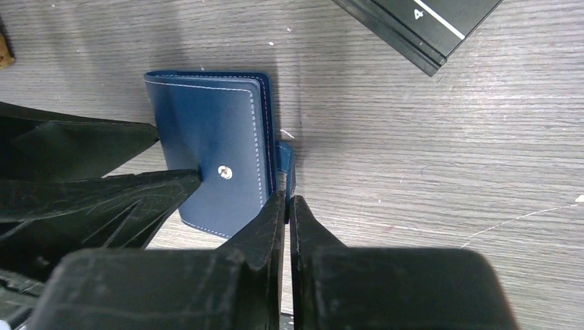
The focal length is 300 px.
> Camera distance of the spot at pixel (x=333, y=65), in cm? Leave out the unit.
15.3
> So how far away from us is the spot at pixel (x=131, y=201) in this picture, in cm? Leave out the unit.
14.7
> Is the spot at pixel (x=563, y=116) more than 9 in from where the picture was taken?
nope
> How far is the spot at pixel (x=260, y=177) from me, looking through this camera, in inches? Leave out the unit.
6.5
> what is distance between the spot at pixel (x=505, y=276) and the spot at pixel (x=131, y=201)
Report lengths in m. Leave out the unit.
0.226
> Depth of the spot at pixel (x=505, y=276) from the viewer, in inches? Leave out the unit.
7.4
